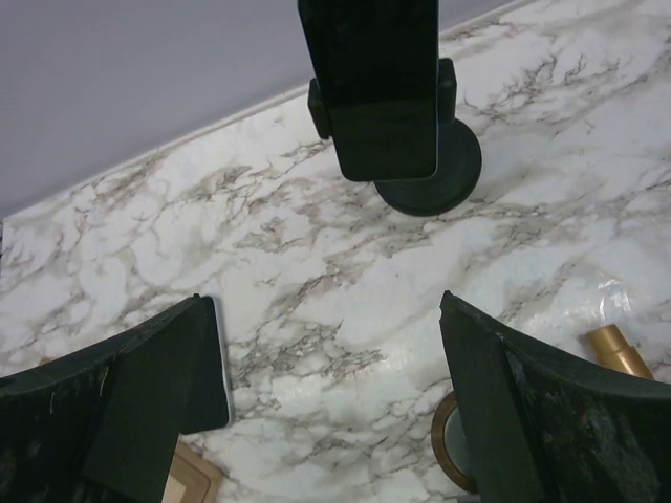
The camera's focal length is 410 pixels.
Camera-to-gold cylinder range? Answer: Approx. 12.6 inches.
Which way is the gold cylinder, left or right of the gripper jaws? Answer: Right.
